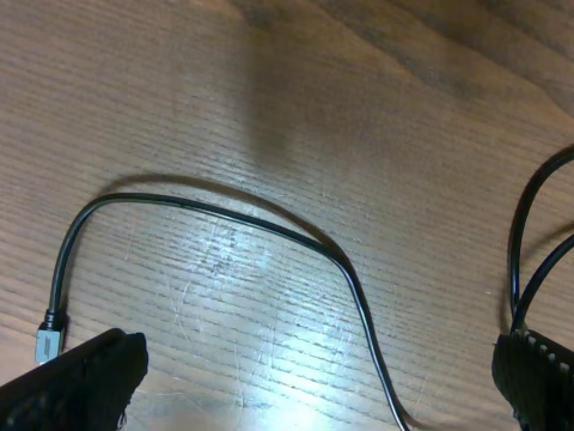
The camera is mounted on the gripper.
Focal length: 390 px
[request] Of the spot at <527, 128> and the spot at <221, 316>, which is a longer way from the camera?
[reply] the spot at <221, 316>
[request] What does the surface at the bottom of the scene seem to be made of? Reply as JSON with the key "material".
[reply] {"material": "wood or wood-look laminate"}
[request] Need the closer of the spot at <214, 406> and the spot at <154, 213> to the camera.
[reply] the spot at <154, 213>
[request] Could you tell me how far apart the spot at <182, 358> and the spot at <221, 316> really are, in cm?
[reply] 3.4 cm
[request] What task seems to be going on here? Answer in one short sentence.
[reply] The gripper seems to be handling or about to pick up a black cable.
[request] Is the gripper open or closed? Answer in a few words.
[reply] It is open.
